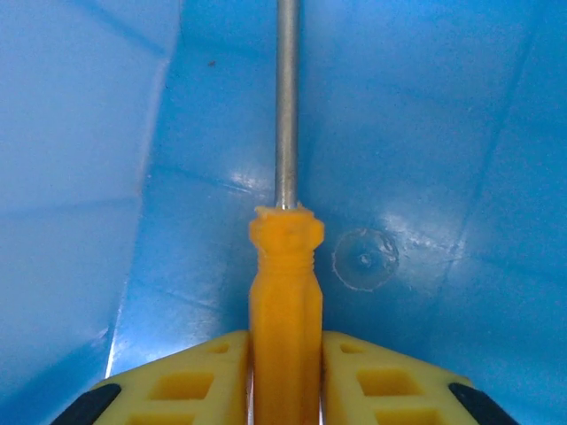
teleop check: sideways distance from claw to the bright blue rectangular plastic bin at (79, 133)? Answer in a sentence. In the left-right direction, the bright blue rectangular plastic bin at (79, 133) is displaced from the claw by 1.6 inches left.
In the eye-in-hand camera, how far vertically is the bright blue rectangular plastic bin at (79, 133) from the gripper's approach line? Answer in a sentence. Seen from the wrist camera, the bright blue rectangular plastic bin at (79, 133) sits off the gripper axis vertically, at 2.3 inches up.
